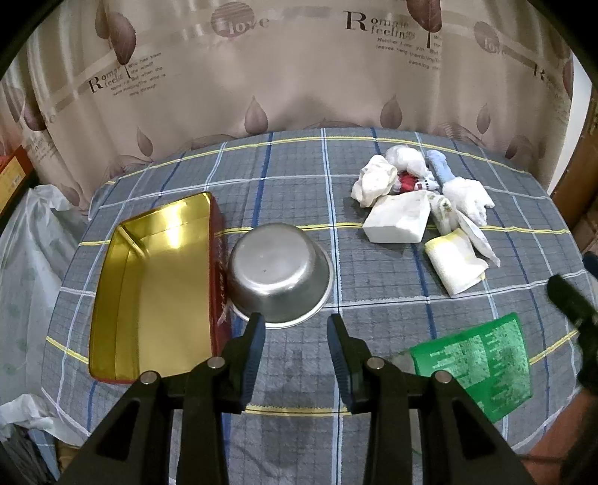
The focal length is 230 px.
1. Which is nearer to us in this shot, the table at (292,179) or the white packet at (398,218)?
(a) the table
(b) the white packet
(b)
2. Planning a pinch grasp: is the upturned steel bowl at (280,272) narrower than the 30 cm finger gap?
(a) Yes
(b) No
(a)
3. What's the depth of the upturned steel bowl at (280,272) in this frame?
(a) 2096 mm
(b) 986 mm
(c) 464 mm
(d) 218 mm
(d)
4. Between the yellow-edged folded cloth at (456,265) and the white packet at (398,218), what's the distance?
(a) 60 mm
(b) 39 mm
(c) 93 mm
(c)
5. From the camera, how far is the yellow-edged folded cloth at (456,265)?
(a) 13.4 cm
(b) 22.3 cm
(b)
